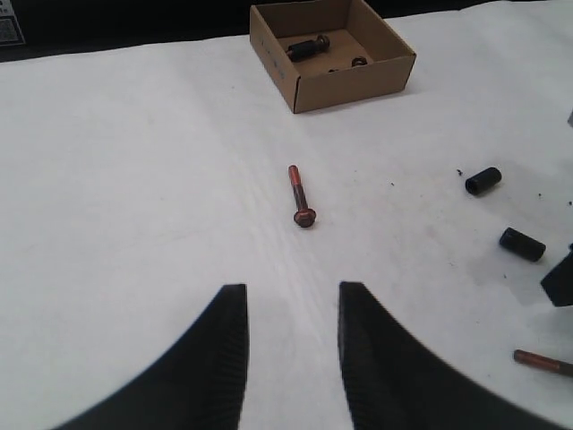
1. Work out how far the copper bolt near 300,194 is from the camera's viewpoint. [mm] Reply in plain English.
407 millimeters from the camera.
2. Work out how far the point at 354,71 is from the camera's viewpoint. [mm] Reply in plain English.
478 millimeters from the camera.
3. Work out how far the cardboard box near 354,88 is from the camera's viewpoint. [mm] Reply in plain English.
498 millimeters from the camera.
